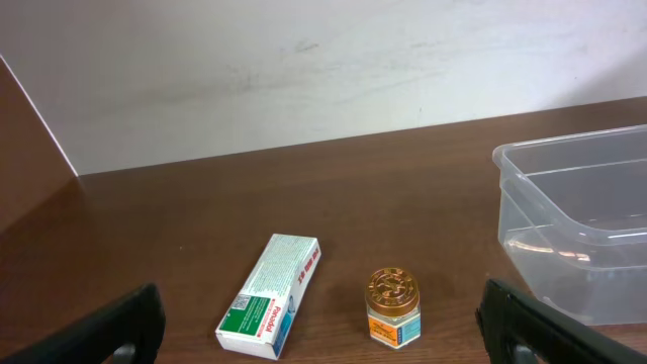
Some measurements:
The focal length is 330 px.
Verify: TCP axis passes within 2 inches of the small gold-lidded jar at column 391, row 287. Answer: no
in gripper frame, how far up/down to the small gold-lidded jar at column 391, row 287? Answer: Go 103 millimetres down.
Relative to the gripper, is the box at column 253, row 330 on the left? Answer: yes
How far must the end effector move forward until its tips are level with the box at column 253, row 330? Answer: I'd say 105 millimetres.
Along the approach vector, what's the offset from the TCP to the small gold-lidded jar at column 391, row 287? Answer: Something like 112 millimetres.
